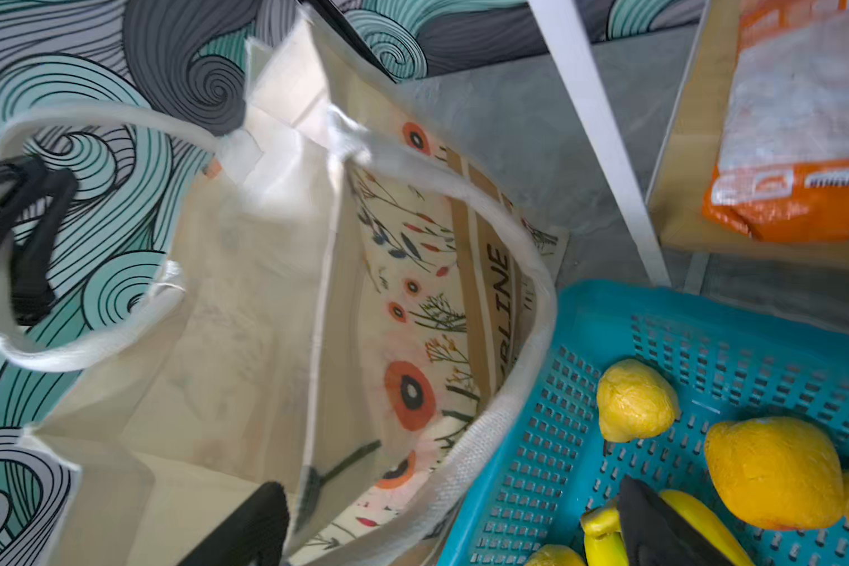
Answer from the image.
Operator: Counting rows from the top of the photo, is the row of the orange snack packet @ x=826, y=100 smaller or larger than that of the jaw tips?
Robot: smaller
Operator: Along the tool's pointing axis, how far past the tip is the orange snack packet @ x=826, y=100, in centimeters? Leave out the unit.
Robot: 10.7
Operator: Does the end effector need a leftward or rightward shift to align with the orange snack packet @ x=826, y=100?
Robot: right
